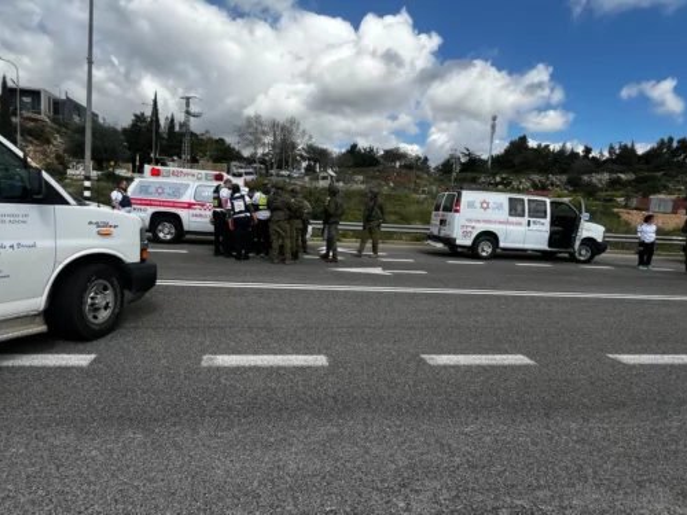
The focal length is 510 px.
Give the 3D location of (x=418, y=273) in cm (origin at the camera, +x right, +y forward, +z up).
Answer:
(154, 1044, -34)

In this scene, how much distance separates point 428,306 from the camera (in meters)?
7.11

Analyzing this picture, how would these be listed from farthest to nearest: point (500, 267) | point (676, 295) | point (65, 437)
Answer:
point (500, 267) > point (676, 295) > point (65, 437)

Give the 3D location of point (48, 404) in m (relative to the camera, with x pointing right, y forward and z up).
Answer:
(-1.98, 3.37, -0.99)

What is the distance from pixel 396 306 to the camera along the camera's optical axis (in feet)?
22.9

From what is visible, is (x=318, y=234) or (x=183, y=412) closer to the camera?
(x=183, y=412)

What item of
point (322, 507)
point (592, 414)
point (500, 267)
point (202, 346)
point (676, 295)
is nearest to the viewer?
point (322, 507)

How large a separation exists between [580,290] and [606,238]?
11055 millimetres

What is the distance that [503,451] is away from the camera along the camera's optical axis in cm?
303

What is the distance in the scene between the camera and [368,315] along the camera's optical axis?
6410mm

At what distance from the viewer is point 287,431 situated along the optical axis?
314cm

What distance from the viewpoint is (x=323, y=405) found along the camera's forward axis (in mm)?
3561

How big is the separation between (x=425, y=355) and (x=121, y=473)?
2.99 m

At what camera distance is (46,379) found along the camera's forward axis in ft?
12.5

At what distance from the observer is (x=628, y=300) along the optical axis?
27.6ft

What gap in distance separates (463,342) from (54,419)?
380 centimetres

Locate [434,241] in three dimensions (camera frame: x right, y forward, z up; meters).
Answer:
(2.71, 15.05, 0.49)

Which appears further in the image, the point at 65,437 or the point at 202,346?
the point at 202,346

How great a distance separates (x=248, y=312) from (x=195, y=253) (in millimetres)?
6262

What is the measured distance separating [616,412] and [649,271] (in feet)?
37.4

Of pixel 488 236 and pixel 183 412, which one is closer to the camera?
pixel 183 412

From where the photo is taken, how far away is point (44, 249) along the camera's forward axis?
4.29 meters

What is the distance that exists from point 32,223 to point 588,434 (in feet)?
14.9
